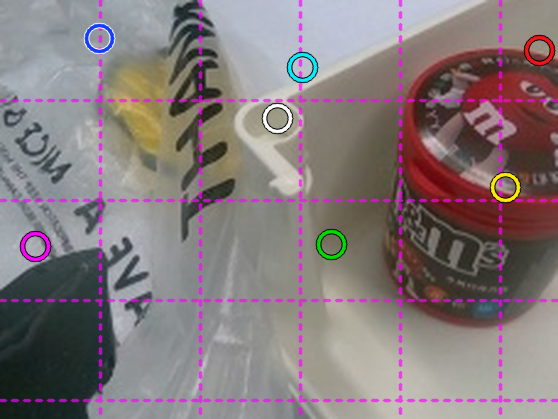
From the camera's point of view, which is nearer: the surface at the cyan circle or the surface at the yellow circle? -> the surface at the yellow circle
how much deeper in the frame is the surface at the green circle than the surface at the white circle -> approximately 62 mm
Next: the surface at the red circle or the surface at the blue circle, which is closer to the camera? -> the surface at the red circle
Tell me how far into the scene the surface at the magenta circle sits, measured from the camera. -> approximately 225 mm
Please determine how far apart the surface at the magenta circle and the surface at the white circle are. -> approximately 130 mm
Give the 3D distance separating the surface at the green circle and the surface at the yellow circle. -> approximately 89 mm
